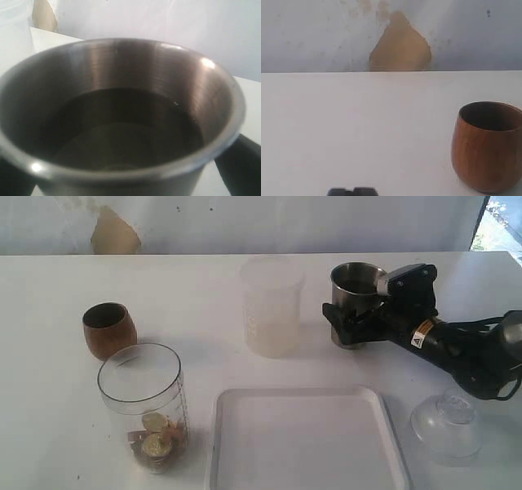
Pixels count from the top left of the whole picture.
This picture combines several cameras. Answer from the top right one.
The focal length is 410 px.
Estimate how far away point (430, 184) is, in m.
0.419
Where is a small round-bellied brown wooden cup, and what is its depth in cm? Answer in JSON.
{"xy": [490, 146], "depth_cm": 37.2}
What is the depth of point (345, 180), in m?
0.430
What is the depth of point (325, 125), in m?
0.544
